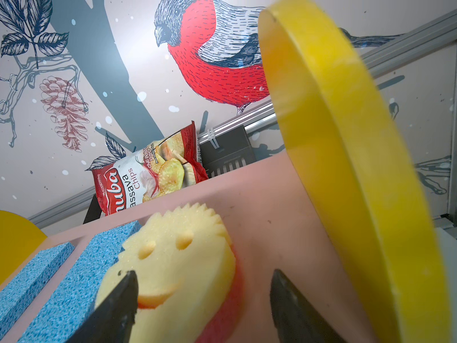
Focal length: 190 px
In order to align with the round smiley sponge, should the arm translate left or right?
Left.
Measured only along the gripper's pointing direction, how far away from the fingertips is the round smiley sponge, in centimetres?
3cm.
